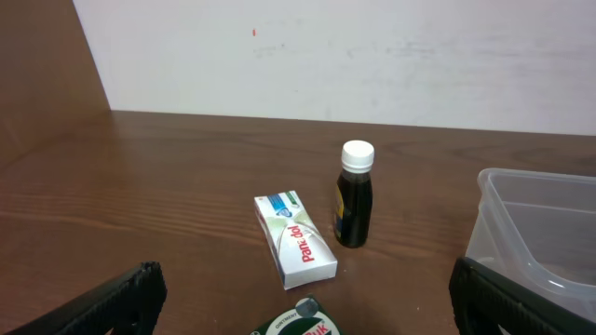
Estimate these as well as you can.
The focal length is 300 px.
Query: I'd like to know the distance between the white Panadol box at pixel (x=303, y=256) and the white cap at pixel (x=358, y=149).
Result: about 110 mm
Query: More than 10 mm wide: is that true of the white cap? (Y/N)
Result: Y
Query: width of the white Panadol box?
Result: about 49 mm
